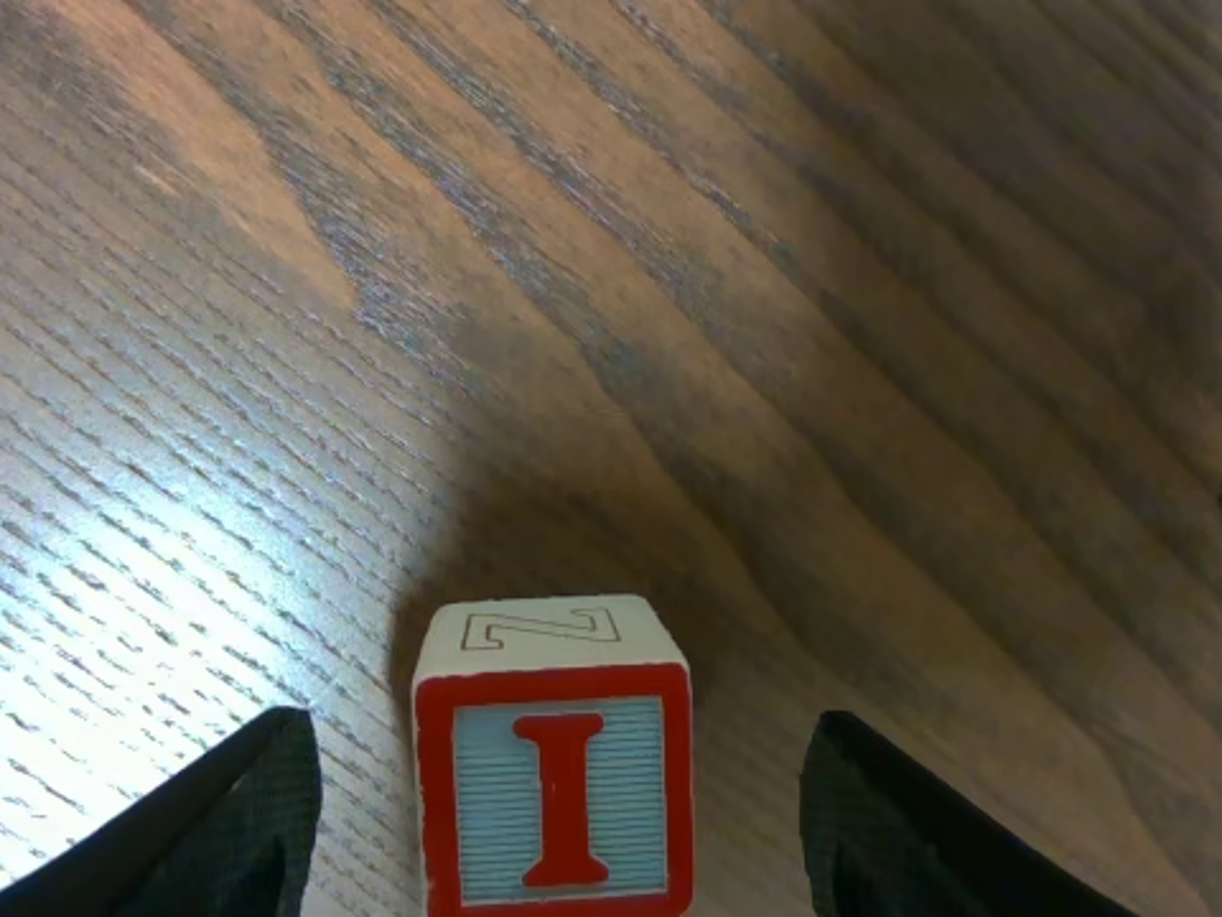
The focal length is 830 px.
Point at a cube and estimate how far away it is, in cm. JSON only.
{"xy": [551, 683], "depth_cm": 8.7}
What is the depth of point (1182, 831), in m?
0.126
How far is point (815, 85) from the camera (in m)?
0.114
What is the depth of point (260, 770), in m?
0.079
